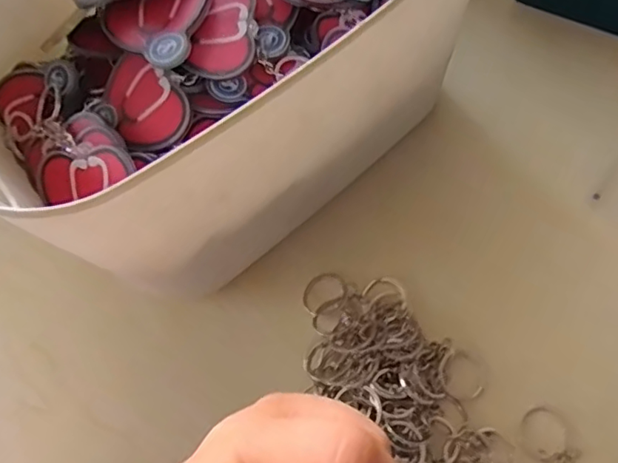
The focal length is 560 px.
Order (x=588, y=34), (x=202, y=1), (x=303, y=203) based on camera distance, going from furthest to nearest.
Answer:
1. (x=588, y=34)
2. (x=303, y=203)
3. (x=202, y=1)

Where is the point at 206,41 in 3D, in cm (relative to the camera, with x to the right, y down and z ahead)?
(-4.7, -9.0, 26.1)

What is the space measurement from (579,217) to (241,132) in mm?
221

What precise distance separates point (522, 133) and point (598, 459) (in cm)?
18.4

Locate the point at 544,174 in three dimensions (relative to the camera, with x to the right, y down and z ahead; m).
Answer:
(0.143, -0.036, 0.324)

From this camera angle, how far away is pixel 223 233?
25.1 centimetres

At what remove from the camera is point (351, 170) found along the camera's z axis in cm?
30.9

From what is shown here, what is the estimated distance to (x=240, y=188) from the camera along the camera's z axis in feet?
0.733

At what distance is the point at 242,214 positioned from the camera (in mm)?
247

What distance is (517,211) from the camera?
322mm

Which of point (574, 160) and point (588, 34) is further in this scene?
point (588, 34)

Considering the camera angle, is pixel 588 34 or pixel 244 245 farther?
pixel 588 34

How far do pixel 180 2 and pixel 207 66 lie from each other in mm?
36

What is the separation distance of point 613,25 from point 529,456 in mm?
284

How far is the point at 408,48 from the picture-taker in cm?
23.5

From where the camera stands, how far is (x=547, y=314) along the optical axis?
30.1 cm

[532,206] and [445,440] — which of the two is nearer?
[445,440]

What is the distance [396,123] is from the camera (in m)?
0.303

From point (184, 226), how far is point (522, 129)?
0.726ft

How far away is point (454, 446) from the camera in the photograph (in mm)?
273

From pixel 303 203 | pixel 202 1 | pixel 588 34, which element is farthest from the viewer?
pixel 588 34

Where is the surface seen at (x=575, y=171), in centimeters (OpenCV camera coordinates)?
(16.2, -3.7, 32.1)

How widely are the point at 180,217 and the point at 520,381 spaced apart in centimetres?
19.2
